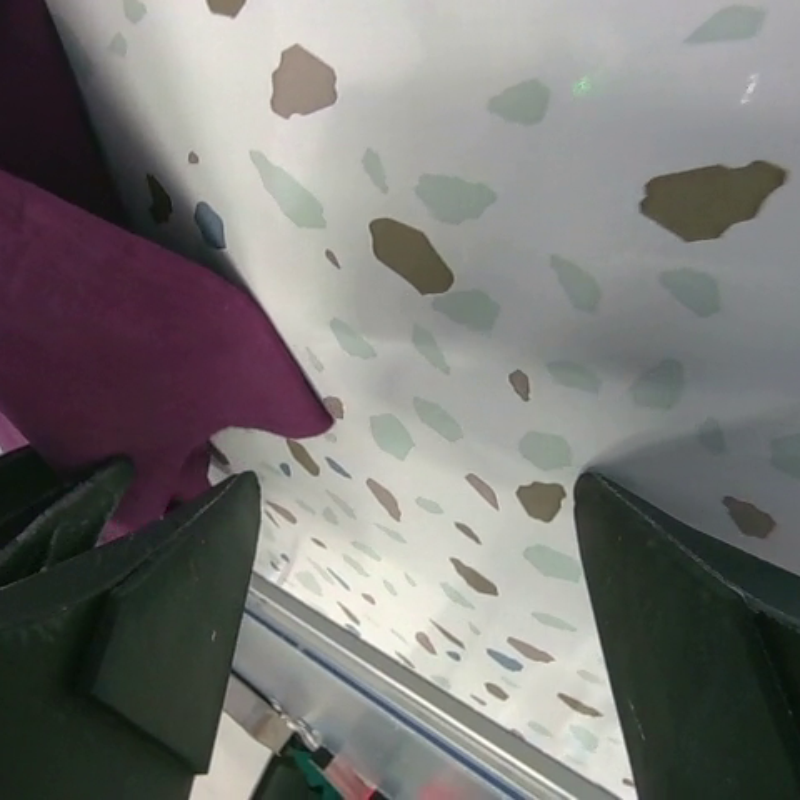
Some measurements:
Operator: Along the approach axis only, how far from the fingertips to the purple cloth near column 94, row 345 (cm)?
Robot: 6
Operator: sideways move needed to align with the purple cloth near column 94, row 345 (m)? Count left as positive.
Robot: +0.10
